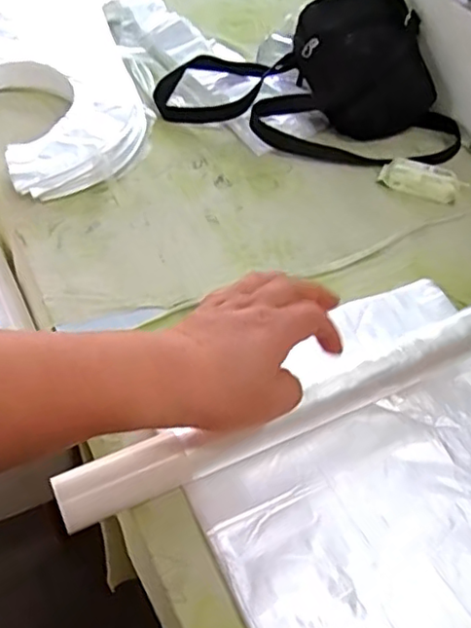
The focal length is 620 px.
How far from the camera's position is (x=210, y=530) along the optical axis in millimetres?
434

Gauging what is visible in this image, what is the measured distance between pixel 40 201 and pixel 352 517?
45.9 cm

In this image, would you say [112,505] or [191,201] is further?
[191,201]

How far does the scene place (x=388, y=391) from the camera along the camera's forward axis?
0.506m

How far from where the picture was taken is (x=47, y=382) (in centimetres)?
33.0

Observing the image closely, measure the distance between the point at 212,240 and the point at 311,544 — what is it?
1.105 ft

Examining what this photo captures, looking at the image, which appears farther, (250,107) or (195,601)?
(250,107)

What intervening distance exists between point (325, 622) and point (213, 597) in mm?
74

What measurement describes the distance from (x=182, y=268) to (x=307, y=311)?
0.232 m

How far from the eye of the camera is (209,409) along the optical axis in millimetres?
374

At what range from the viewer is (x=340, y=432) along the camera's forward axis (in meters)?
0.497

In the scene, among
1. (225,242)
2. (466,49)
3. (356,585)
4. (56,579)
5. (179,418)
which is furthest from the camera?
(56,579)

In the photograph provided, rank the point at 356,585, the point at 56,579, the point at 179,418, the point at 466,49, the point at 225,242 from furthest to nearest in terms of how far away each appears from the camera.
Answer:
the point at 56,579 → the point at 466,49 → the point at 225,242 → the point at 356,585 → the point at 179,418

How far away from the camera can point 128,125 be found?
73.3 centimetres

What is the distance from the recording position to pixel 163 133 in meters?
0.784

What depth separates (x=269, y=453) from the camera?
475 mm

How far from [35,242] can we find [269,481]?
1.141ft

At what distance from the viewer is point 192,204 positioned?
27.28 inches

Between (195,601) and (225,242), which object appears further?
(225,242)

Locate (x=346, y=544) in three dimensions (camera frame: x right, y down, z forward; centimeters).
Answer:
(7.9, 16.3, 43.5)

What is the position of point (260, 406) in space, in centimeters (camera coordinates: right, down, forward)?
(1.6, 5.8, 39.0)

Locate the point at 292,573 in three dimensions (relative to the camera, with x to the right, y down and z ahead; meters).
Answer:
(0.038, 0.176, 0.416)

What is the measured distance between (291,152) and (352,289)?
24.0 centimetres
